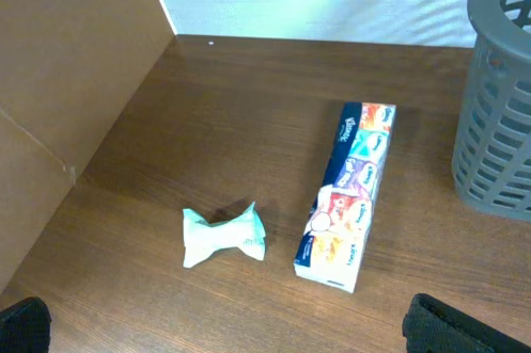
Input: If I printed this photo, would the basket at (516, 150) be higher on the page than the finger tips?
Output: yes
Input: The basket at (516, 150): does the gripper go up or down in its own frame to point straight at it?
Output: down
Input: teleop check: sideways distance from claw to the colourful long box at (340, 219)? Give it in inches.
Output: right by 4.9 inches
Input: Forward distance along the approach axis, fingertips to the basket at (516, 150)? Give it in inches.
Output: 8.6 inches
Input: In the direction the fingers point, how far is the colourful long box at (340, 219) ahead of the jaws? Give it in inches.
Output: 11.7 inches
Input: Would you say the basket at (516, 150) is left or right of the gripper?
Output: right
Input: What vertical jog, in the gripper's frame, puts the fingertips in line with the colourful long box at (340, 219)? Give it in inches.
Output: down by 5.6 inches
